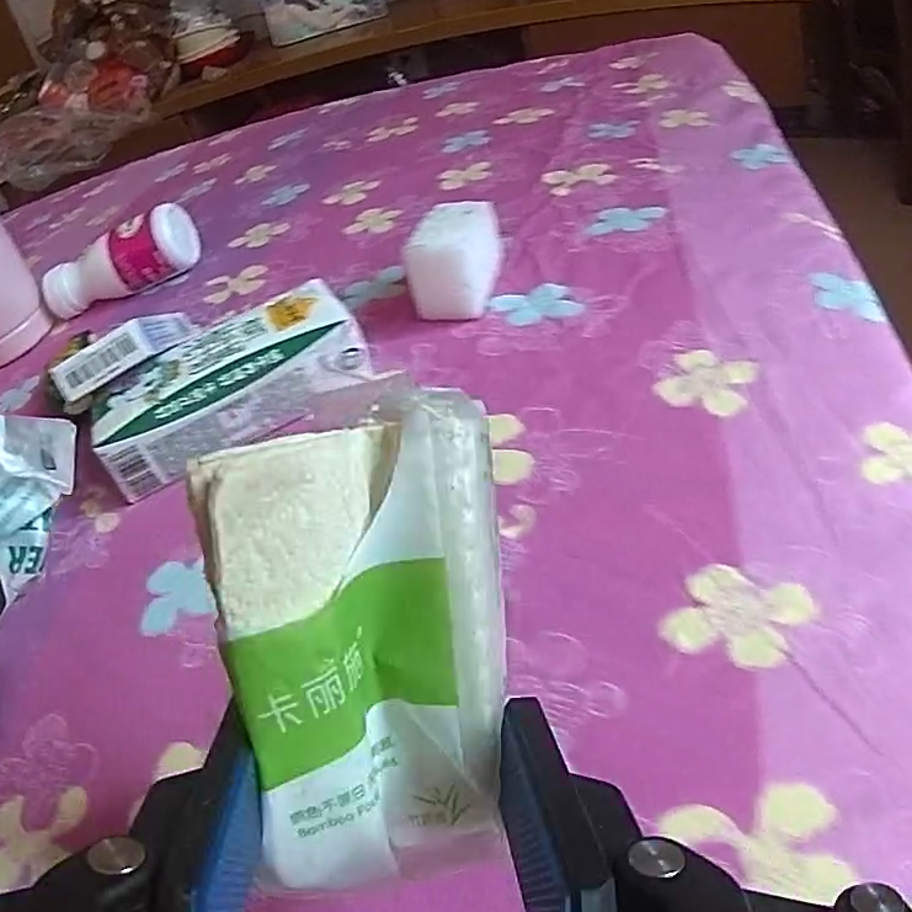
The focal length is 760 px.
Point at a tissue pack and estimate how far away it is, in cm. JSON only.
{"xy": [363, 629], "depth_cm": 10.8}
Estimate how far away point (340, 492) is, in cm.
10.6
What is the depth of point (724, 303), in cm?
29.5
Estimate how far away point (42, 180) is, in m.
1.415
